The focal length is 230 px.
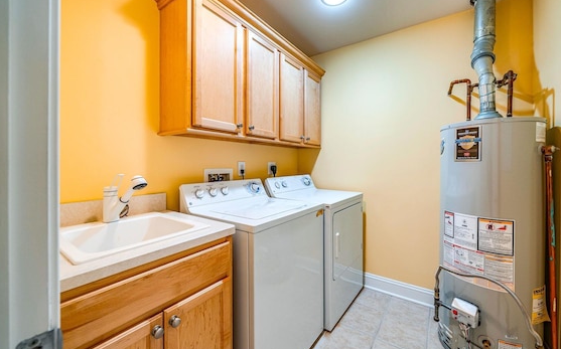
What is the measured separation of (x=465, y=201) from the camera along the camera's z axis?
51.9 inches

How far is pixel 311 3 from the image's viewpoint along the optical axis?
5.71 ft

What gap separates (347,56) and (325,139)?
857mm

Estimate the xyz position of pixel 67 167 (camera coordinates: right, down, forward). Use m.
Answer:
(-1.03, -0.03, 1.20)

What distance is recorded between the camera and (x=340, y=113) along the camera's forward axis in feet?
7.77

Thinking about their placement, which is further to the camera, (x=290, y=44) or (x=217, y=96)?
(x=290, y=44)

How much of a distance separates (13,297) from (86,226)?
3.35 ft

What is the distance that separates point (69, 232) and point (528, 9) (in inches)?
121

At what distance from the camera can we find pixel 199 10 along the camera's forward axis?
1348 millimetres

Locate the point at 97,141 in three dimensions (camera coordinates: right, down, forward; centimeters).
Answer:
(-97, -17, 129)

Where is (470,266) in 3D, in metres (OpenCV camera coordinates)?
(1.14, 0.55, 1.28)

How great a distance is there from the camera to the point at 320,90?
250 centimetres

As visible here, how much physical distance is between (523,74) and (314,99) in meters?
1.62

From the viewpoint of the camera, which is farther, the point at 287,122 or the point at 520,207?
the point at 287,122

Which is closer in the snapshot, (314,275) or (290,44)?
(314,275)

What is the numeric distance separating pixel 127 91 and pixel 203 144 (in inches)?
21.7

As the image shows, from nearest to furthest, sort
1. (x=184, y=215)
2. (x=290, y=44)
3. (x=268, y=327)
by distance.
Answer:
1. (x=268, y=327)
2. (x=184, y=215)
3. (x=290, y=44)

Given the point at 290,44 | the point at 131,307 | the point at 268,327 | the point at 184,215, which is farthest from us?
the point at 290,44

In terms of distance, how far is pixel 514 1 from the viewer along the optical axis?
1.56 meters

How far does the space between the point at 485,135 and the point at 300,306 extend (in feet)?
4.85

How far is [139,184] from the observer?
1231 millimetres

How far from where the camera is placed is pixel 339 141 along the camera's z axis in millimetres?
2379

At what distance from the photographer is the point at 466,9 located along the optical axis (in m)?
1.70
